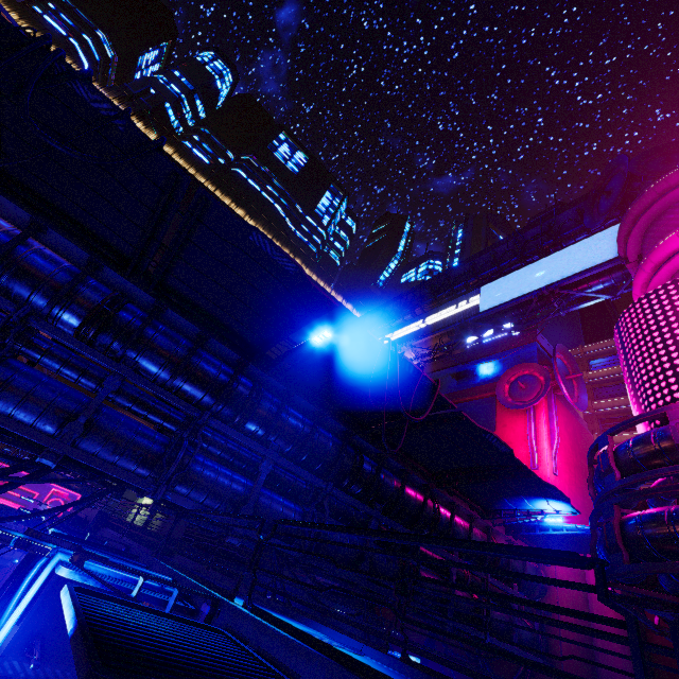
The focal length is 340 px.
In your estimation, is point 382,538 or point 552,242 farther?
point 552,242

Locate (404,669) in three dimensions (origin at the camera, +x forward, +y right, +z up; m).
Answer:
(6.30, 1.21, -6.13)

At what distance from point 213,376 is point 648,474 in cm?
1400

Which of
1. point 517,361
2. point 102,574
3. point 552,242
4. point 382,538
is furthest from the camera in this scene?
point 552,242

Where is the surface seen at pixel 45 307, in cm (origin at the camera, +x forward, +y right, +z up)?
(867, -752, 83)

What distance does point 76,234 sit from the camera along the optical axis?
9.29 metres

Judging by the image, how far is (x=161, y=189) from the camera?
25.0 ft

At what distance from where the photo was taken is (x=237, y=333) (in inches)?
435

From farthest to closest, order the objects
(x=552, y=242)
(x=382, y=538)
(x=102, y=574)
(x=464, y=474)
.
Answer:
(x=552, y=242), (x=464, y=474), (x=102, y=574), (x=382, y=538)

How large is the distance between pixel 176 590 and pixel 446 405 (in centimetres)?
826

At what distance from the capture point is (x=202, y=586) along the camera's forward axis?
6105mm

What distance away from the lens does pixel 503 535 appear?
17438 mm

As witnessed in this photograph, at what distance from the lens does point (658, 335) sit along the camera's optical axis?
14.0m

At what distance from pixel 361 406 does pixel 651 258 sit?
17619mm

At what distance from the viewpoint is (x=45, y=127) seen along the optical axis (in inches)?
286

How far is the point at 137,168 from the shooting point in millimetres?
7375

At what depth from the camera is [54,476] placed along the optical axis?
30.2m

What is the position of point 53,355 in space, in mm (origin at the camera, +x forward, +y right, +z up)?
(9055, -7626, -439)

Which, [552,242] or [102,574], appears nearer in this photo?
[102,574]

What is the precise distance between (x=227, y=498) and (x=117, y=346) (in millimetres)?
5393

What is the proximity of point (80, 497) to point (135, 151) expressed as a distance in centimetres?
3633

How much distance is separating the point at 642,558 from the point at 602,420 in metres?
39.6

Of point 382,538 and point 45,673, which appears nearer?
point 382,538
